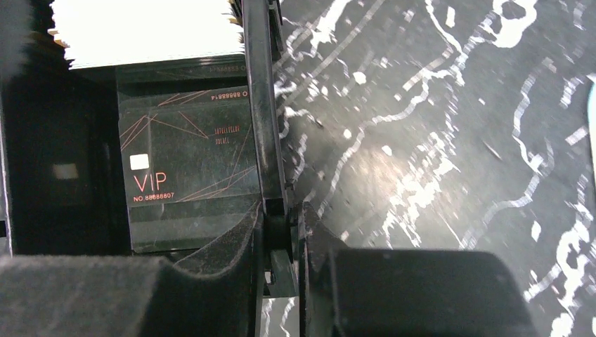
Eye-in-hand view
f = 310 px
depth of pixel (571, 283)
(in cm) 18.3
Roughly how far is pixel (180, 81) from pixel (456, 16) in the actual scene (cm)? 17.2
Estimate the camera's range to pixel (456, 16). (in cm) 18.3
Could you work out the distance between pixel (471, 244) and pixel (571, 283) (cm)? 6.3
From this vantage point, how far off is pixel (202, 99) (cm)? 18.7
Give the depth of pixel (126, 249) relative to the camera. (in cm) 19.2
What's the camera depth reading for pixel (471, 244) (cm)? 18.9
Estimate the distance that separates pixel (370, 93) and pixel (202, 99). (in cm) 10.5
